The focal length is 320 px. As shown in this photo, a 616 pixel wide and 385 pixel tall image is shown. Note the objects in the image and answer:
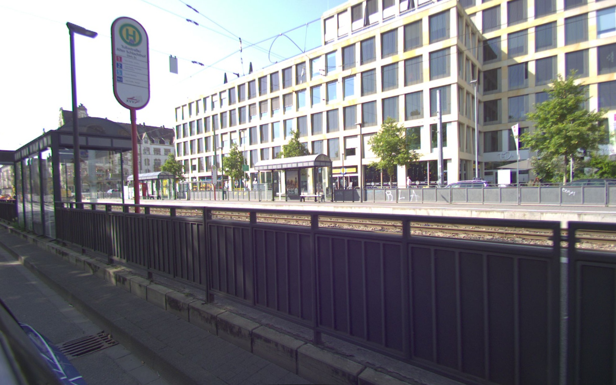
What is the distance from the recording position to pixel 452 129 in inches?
1284

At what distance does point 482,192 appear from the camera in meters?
15.0

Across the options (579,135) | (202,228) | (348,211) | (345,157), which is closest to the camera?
(202,228)

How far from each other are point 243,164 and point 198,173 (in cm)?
2230

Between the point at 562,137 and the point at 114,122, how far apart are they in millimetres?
24618

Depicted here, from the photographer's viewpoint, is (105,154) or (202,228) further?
(105,154)

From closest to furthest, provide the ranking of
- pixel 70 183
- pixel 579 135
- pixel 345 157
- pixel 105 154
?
pixel 70 183 → pixel 105 154 → pixel 579 135 → pixel 345 157

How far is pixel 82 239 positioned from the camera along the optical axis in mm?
6036

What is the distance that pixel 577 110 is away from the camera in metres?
21.0

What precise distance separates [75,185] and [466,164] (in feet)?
124

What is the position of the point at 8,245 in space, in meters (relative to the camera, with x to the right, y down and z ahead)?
(-8.00, 1.42, 8.68)

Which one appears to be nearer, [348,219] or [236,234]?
[236,234]

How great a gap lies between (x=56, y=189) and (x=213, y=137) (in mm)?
46031

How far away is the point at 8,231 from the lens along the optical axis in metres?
11.1

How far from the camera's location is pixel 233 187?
189 ft

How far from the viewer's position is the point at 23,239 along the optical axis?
30.2 feet

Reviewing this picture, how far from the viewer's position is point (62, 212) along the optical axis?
681cm

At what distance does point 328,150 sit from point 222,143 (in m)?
24.6

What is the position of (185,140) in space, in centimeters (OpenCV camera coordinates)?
(-2457, -1032, 6692)

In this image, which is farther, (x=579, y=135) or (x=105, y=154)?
(x=579, y=135)

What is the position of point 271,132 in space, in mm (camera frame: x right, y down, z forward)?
(-5003, -9106, 50355)

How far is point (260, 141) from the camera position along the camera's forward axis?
52057 mm

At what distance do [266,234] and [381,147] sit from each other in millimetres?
24176
